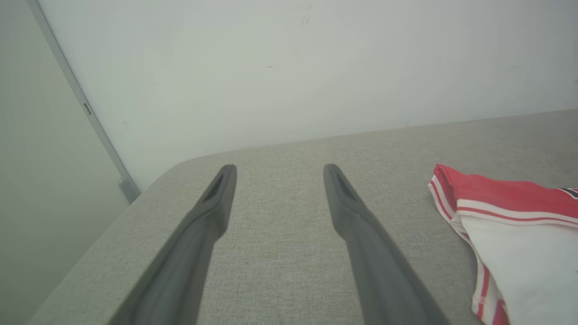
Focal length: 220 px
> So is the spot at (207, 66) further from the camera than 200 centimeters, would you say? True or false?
false
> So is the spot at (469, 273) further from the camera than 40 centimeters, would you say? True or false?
false
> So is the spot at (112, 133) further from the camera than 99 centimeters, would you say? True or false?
false
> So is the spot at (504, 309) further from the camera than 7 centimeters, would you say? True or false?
true
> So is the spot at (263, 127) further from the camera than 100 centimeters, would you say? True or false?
false
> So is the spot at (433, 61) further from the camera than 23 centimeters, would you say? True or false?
true
